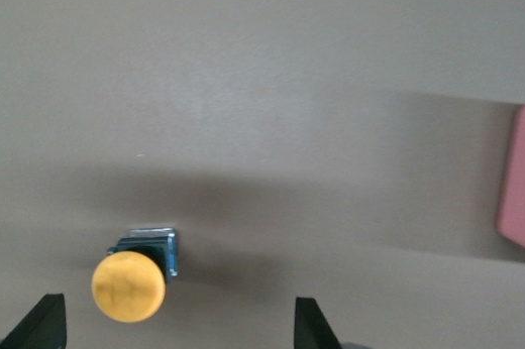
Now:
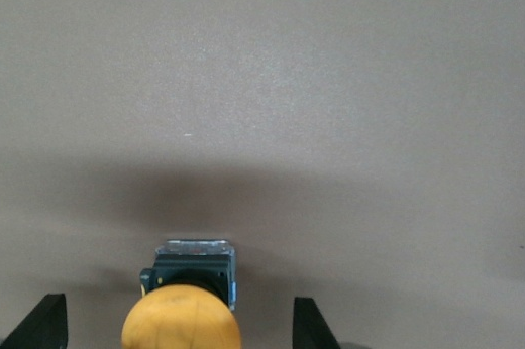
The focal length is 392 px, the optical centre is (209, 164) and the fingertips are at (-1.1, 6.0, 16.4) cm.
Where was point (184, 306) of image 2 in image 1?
[127, 263]
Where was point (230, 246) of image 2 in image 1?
[173, 231]
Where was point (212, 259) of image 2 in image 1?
[156, 239]
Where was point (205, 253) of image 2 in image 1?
[153, 236]
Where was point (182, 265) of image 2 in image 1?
[135, 244]
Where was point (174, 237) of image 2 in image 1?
[135, 227]
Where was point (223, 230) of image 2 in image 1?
[173, 221]
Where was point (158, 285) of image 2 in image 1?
[114, 253]
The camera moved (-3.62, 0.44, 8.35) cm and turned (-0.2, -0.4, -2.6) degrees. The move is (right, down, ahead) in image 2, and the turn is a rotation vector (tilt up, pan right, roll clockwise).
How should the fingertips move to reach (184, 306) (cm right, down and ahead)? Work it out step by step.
In image 1: (127, 263)
Lens distortion: small
Without the rotation = (127, 263) rotated by (0.2, 0.4, 2.6) degrees = (126, 258)
Disparity in x = 126 - 184 = -58 px
Pixels from centre = 126 - 209 = -83 px
Depth = (focal length · move right - pixels from centre · move ahead) / disparity = (392 · (-3.62) - (-83) · 8.35) / (-58) = (-1419.04 - (-693.05)) / (-58) = -725.99 / (-58) = 12.5 cm
Right of the camera = (x - centre x) · depth / focal length = (184 - 209) · 12.5 / 392 = -0.8 cm
Down from the camera = (y - centre y) · depth / focal length = (306 - 164) · 12.5 / 392 = 4.5 cm
From the fingertips = (right, down, depth) - fingertips = (-0.8, 4.5, 12.5) - (-1.1, 6.0, 16.4) = (0.3, -1.5, -3.9) cm
Between the fingers? no
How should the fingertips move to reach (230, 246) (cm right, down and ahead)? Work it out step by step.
In image 1: (173, 231)
Lens distortion: small
Without the rotation = (173, 231) rotated by (0.2, 0.4, 2.6) degrees = (173, 228)
Disparity in x = 173 - 230 = -57 px
Pixels from centre = 173 - 209 = -36 px
Depth = (focal length · move right - pixels from centre · move ahead) / disparity = (392 · (-3.62) - (-36) · 8.35) / (-57) = (-1419.04 - (-300.6)) / (-57) = -1118.44 / (-57) = 19.6 cm
Right of the camera = (x - centre x) · depth / focal length = (230 - 209) · 19.6 / 392 = 1.1 cm
Down from the camera = (y - centre y) · depth / focal length = (246 - 164) · 19.6 / 392 = 4.1 cm
From the fingertips = (right, down, depth) - fingertips = (1.1, 4.1, 19.6) - (-1.1, 6.0, 16.4) = (2.2, -1.9, 3.2) cm
Between the fingers? no
